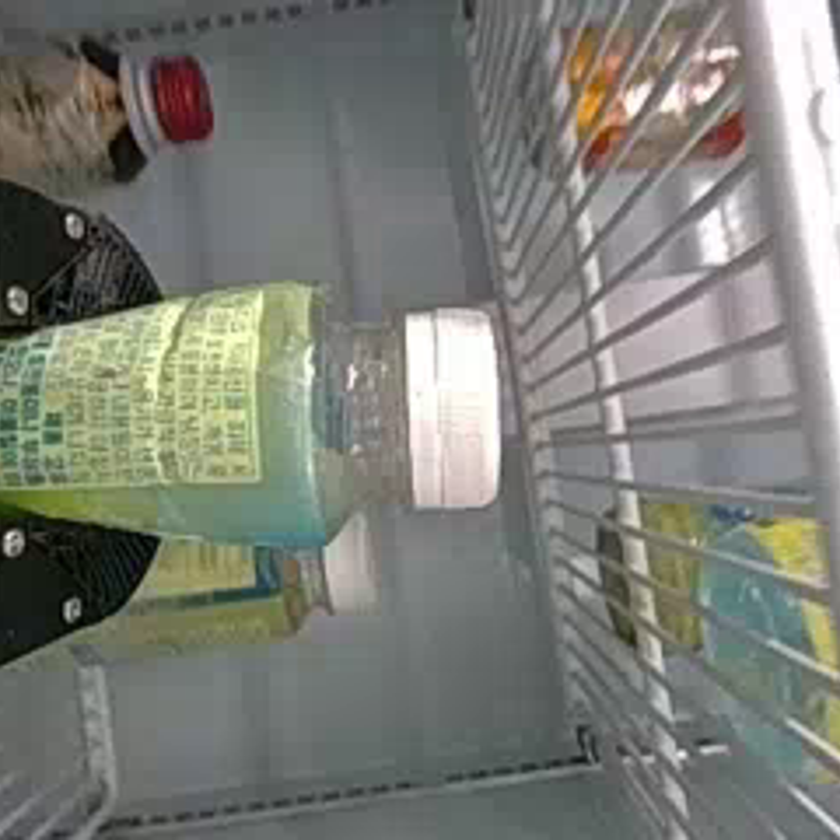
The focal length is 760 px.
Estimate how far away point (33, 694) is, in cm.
42.1
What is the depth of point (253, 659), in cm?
47.1
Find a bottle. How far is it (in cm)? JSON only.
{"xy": [218, 418], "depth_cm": 13.3}
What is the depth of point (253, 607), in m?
0.295
